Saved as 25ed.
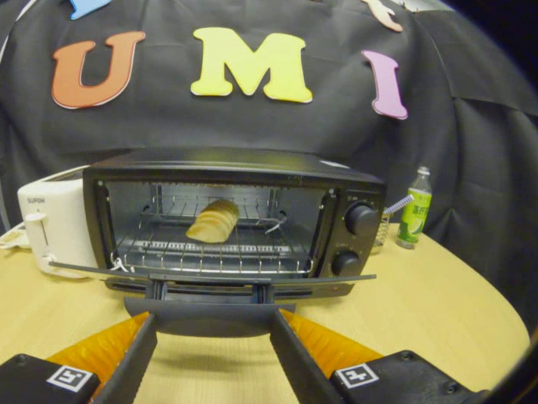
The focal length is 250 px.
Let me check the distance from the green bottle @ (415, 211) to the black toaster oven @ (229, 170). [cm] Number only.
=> 46.5
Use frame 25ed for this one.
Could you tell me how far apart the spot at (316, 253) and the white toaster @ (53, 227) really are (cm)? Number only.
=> 33.8
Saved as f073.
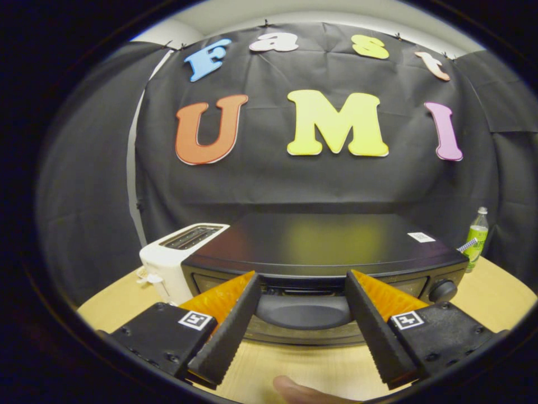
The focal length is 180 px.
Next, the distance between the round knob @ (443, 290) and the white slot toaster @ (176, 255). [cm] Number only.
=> 35.7
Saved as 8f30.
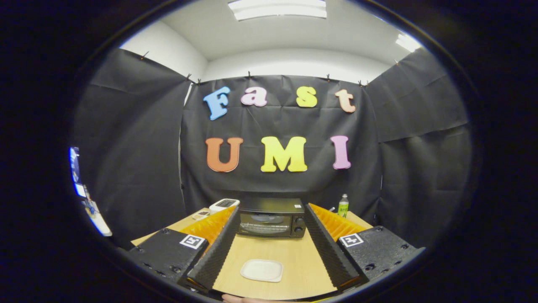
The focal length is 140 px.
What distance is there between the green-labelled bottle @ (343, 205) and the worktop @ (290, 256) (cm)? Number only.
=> 45.9
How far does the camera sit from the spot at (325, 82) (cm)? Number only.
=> 120.0
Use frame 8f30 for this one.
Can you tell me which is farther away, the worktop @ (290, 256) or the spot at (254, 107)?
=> spot at (254, 107)
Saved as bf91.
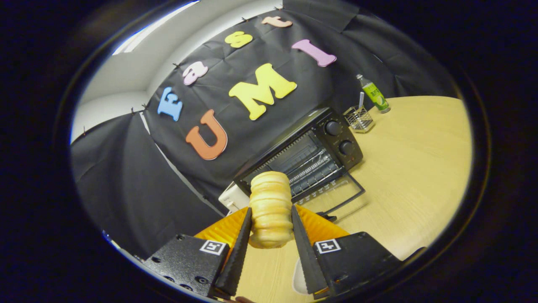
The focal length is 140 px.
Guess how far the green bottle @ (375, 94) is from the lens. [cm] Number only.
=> 37.1
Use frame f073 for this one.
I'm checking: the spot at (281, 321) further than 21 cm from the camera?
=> no
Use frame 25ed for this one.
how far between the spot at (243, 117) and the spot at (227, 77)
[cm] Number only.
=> 15.2
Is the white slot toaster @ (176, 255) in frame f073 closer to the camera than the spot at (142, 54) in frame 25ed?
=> yes
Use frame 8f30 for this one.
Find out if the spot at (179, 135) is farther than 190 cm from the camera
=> no
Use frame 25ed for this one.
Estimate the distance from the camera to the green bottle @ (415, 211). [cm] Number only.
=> 49.5
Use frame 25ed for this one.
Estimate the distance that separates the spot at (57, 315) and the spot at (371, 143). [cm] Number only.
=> 89.2
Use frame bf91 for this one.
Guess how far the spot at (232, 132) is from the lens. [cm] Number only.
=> 81.3
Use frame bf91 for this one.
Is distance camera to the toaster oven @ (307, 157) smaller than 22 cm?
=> no
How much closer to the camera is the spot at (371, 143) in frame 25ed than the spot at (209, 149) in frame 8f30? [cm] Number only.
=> 33.5
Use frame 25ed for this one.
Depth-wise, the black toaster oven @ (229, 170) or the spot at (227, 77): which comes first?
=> black toaster oven @ (229, 170)
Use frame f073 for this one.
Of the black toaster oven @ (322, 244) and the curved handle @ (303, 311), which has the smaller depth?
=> curved handle
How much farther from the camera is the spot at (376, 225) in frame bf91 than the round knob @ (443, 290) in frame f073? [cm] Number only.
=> 4.6
